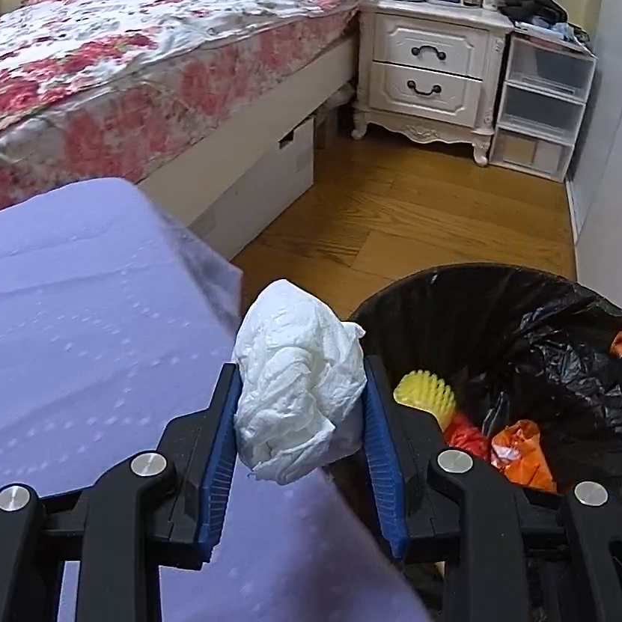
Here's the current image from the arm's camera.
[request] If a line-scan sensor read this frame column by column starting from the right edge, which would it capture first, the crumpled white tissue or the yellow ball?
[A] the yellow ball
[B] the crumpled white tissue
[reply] A
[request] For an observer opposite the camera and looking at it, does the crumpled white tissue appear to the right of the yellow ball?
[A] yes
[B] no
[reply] A
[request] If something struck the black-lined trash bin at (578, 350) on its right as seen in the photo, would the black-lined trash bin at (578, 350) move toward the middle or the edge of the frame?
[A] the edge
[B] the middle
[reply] B
